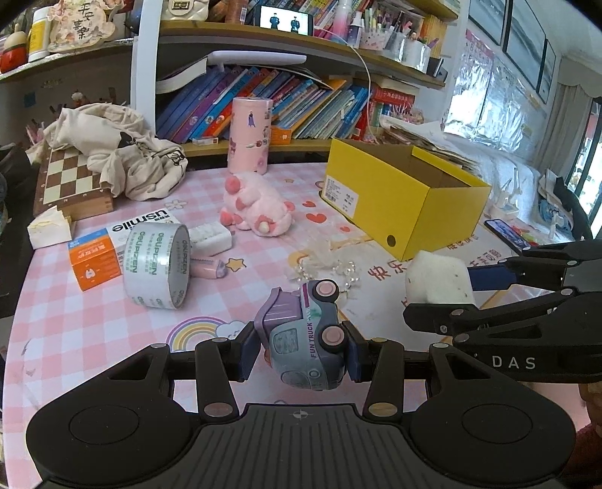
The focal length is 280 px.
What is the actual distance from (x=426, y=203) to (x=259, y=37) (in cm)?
55.4

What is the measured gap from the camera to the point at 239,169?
55.1 cm

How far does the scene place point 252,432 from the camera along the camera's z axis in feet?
0.172

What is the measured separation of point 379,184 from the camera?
39.3 cm

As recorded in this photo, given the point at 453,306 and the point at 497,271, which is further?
the point at 497,271

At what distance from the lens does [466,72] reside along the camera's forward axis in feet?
3.739

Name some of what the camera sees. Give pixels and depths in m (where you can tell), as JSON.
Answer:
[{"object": "cluttered counter", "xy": [75, 339], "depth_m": 0.202}, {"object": "upright pink tube", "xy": [250, 135], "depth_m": 0.509}, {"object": "pink plush animal", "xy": [256, 211], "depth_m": 0.359}, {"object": "clear beaded ornament", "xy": [324, 263]}, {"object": "beige cloth", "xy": [124, 166], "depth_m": 0.381}, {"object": "chessboard", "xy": [68, 181], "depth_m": 0.327}]

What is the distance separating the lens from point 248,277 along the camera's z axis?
0.319 meters

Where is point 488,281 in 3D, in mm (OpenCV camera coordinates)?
(135, 16, 172)

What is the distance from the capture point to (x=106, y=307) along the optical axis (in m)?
0.242

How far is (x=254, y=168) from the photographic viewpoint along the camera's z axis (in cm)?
55.3

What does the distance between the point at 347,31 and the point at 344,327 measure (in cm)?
76.5

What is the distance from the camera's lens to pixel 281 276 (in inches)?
12.94

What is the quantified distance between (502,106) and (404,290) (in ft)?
7.248

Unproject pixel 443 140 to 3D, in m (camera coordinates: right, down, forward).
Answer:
(0.500, -0.424, 0.844)

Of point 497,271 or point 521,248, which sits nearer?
point 497,271

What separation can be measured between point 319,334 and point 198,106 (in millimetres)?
631

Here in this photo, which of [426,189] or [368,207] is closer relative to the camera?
[426,189]
